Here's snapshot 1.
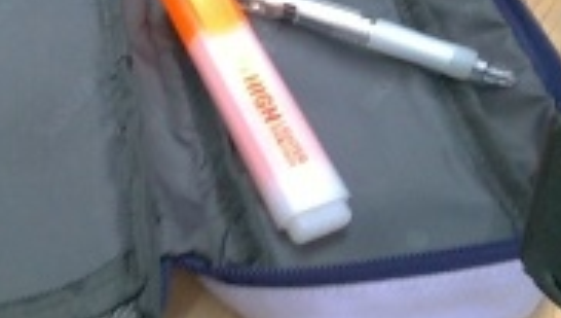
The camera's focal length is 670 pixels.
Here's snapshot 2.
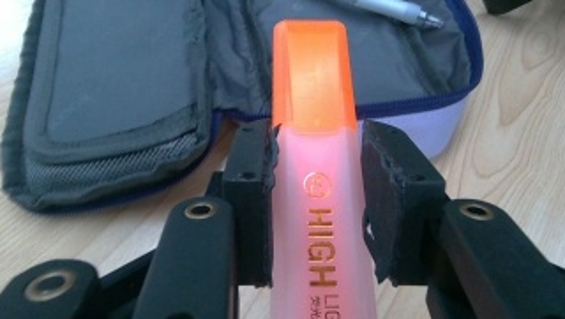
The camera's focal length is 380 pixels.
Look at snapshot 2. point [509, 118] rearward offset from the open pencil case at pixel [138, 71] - 3.2 centimeters
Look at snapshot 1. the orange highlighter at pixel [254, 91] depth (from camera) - 23.0 centimeters
